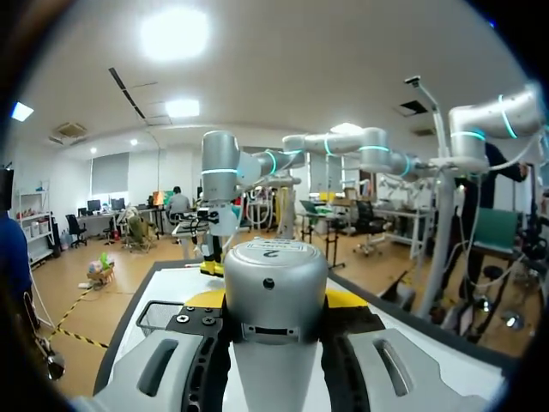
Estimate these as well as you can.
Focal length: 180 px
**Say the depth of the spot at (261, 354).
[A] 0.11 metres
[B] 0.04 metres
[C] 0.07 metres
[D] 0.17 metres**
[C]

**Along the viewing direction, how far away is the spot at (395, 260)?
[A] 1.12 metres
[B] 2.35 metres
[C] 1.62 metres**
[B]

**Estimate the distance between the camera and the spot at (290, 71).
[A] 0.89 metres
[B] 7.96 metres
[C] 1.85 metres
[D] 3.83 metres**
[C]

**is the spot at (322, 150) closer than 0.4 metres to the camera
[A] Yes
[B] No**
[B]

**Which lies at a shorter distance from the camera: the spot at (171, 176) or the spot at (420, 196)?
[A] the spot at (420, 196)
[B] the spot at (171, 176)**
[A]

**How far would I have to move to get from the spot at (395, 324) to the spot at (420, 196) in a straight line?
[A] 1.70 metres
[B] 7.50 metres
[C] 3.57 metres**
[C]

